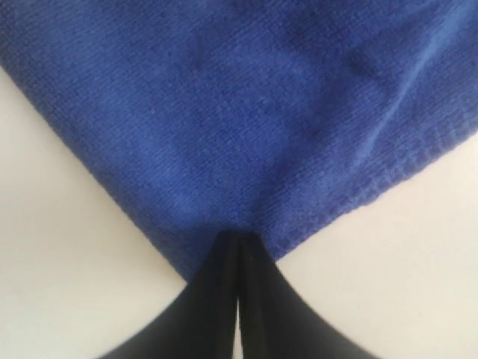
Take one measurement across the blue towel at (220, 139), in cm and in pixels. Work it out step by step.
Real size ≈ 12.0 cm
Edge pixels: (63, 139), (465, 139)
Size in pixels = 465 − 63 = 402 px
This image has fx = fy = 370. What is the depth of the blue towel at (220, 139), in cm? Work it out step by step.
Depth = focal length × real size / size in pixels = 370 × 12.0 / 402 = 11.0 cm
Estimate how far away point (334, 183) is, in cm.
11.2
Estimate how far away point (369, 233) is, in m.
0.124
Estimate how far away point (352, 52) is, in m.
0.106
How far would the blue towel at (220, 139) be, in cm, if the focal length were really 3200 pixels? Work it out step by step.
Depth = focal length × real size / size in pixels = 3200 × 12.0 / 402 = 95.5 cm
